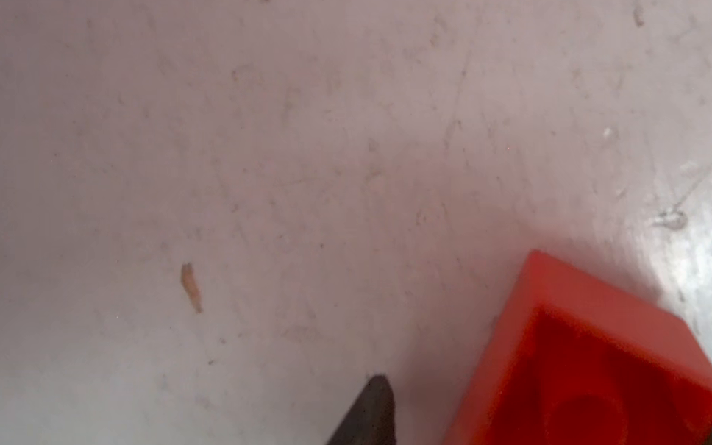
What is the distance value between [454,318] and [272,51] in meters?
0.059

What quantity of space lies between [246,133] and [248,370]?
46 millimetres

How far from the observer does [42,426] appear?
0.135 meters

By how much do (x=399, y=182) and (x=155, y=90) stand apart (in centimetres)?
4.9

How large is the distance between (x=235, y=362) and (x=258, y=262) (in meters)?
0.022

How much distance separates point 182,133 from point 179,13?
0.069 ft

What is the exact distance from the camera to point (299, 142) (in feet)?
0.324

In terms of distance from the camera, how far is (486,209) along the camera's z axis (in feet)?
0.302

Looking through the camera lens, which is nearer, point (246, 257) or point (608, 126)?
point (608, 126)

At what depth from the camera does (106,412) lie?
0.130 m

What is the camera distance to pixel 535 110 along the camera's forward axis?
8.3 cm

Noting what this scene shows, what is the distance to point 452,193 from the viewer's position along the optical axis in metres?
0.093

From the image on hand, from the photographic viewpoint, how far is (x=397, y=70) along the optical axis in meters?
0.089

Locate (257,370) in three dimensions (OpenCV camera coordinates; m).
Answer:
(-0.018, 0.027, 0.117)

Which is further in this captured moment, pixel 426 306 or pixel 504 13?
pixel 426 306

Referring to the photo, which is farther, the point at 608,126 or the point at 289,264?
the point at 289,264

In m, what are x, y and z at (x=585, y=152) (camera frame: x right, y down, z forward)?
(0.041, -0.011, 0.083)

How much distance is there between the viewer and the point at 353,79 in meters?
0.092

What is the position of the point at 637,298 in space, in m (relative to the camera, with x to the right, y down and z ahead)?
(0.052, 0.014, 0.086)

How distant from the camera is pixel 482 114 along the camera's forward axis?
8.7 centimetres

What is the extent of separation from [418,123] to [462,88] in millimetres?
10
